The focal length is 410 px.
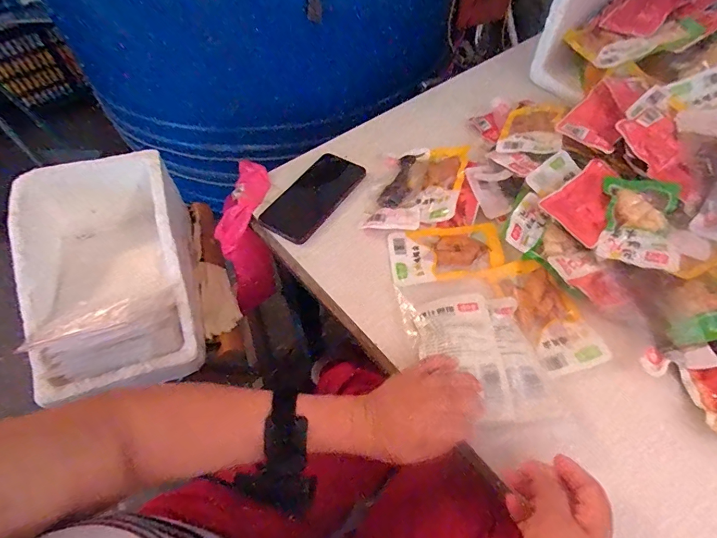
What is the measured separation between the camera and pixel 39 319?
54.2 cm

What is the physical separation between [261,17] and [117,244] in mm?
478

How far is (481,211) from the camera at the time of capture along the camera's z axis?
0.545m

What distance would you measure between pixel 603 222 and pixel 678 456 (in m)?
0.249

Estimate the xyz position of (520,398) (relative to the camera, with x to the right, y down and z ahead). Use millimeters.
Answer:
(156, 124, 390)

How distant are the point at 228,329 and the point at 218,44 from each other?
508 millimetres

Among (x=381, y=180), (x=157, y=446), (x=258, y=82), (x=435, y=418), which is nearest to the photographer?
(x=157, y=446)

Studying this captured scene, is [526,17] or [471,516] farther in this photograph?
[526,17]

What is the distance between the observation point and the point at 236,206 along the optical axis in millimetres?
573

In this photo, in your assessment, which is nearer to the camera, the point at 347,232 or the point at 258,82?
the point at 347,232

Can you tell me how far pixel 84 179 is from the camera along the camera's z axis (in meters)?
0.619

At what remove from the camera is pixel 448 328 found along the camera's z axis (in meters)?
0.432

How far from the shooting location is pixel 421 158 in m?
0.598

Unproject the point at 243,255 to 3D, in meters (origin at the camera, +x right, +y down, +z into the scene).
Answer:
(-0.169, -0.020, 0.595)

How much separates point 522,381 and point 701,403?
0.558ft

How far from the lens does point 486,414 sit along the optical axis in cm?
37.7

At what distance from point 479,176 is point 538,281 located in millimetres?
168

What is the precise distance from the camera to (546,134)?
56.1 centimetres

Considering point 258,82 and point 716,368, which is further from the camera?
point 258,82

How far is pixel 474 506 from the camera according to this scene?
395 mm

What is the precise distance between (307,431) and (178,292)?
31.8 cm

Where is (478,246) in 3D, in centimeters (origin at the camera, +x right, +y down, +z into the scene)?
(15.1, -2.8, 51.4)

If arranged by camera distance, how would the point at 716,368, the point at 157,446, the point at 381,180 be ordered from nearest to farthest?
the point at 157,446 → the point at 716,368 → the point at 381,180
